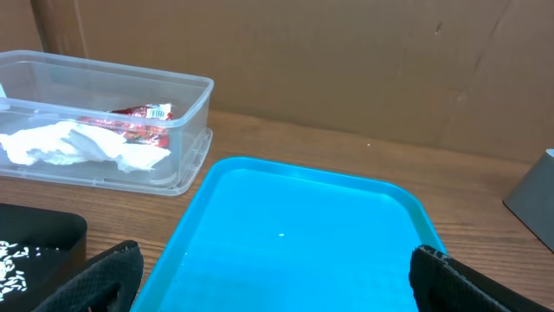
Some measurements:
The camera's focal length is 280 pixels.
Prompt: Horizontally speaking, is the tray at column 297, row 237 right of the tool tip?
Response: yes

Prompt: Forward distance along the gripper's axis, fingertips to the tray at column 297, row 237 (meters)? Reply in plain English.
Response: The along-axis distance from the fingertips to the tray at column 297, row 237 works out to 0.18 meters.

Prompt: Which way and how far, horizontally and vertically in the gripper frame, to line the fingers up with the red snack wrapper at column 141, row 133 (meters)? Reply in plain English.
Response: The sideways and vertical offset from the gripper's axis to the red snack wrapper at column 141, row 133 is 0.16 meters left and 0.05 meters down.

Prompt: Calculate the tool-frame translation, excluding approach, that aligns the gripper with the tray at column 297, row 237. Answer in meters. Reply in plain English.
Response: In the gripper's own frame, pointing the fingers straight at the tray at column 297, row 237 calls for a shift of 0.02 meters right and 0.16 meters down.

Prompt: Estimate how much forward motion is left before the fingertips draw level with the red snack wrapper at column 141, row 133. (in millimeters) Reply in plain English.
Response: The fingertips would draw level with the red snack wrapper at column 141, row 133 after a forward move of 228 millimeters.

